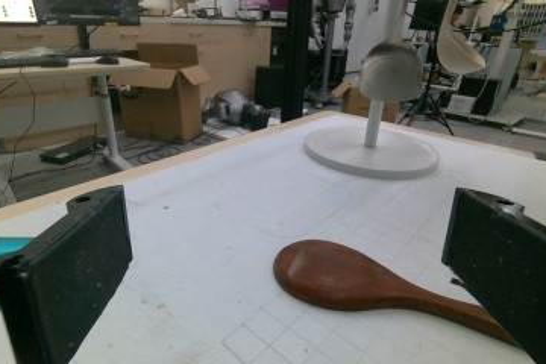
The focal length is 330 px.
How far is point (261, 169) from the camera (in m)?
0.464
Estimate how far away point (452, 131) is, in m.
2.948
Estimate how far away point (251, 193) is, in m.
0.398
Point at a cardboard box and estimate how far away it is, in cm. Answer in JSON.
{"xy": [160, 108], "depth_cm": 229.7}
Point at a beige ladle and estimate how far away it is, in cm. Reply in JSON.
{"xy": [461, 59], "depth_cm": 39.7}
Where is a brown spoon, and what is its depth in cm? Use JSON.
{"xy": [328, 275], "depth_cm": 25.2}
